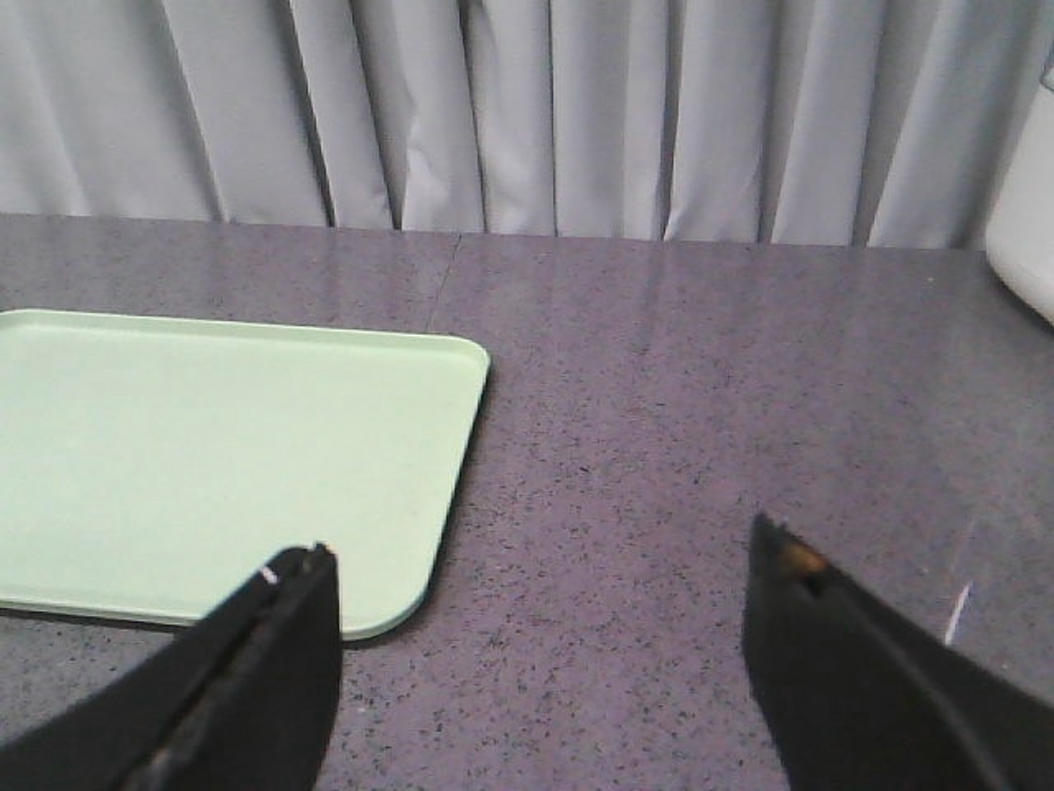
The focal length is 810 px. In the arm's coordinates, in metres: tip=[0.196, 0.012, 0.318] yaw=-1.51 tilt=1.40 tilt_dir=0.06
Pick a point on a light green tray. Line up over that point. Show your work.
Light green tray: at (177, 449)
Where the gripper would land: below the image
Error right in the image ~ -0.214 m
Error up in the image ~ 0.308 m
Image right, in the arm's axes = (cos(yaw), sin(yaw)) = (cos(-1.51), sin(-1.51)) = (0.061, -0.998)
Image up, in the arm's axes = (-sin(yaw), cos(yaw)) = (0.998, 0.061)
Move = error right * image right + error up * image up = -0.214 * (0.061, -0.998) + 0.308 * (0.998, 0.061) = (0.294, 0.232) m
Target = tip + move = (0.196, 0.012) + (0.294, 0.232) = (0.490, 0.244) m
Length of the move = sqrt(0.294**2 + 0.232**2) = 0.375 m
Lined up before moving (within 0.02 m)? 0.375 >= 0.02, so no
